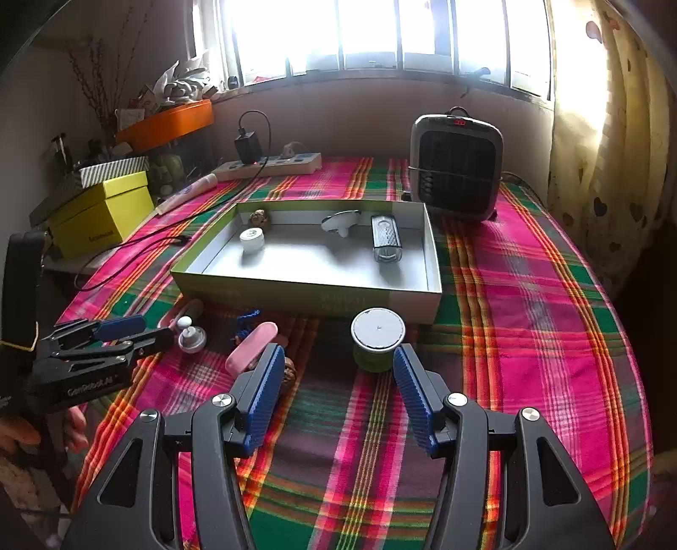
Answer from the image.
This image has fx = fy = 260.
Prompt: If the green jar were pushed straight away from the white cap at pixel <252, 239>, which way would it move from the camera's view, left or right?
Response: right

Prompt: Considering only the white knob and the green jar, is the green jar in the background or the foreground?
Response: the foreground

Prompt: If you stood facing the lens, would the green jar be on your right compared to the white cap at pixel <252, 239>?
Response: no

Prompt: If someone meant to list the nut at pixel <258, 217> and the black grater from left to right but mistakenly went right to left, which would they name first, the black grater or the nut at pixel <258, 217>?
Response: the black grater

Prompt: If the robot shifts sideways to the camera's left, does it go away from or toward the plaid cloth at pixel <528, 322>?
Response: away from

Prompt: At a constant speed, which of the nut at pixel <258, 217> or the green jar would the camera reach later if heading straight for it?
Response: the nut

